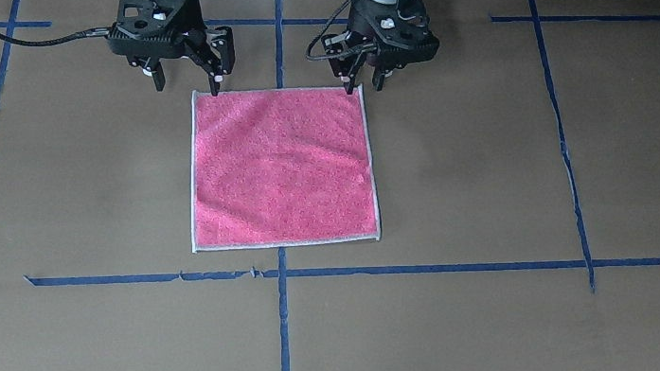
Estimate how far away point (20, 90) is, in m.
0.925
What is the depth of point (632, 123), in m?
0.954
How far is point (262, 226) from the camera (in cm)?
85.6
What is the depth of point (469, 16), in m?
1.016
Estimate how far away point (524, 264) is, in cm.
85.0
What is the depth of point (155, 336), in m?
0.793
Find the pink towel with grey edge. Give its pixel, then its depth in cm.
(273, 167), 88.8 cm
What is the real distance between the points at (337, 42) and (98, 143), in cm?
35.5
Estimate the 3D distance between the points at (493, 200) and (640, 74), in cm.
32.5
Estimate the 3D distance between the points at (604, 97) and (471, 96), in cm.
19.8
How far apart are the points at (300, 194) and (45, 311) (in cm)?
35.0
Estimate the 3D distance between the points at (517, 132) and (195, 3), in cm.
47.6
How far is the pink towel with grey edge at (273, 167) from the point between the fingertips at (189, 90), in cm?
15.8
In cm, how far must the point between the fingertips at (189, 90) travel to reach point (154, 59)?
7.6
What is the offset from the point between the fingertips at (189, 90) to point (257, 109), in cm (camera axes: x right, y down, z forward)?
9.1, 2.3, 2.0
